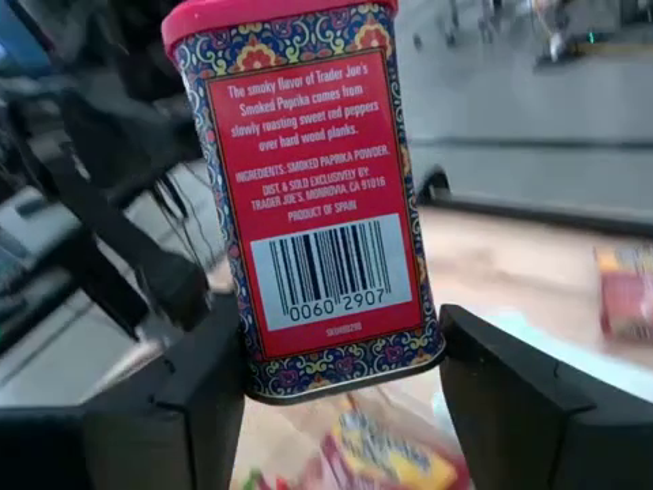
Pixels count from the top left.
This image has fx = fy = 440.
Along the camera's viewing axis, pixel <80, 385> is 218.9 centimeters out.
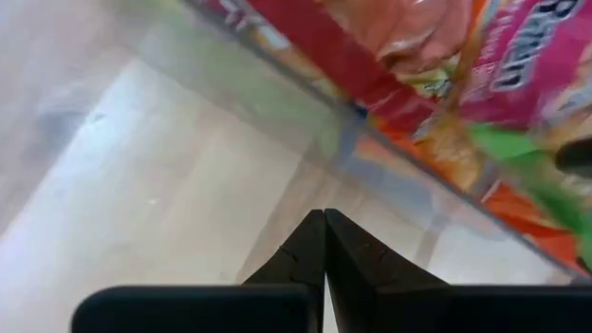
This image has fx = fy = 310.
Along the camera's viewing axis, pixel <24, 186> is 11.8 centimeters out.
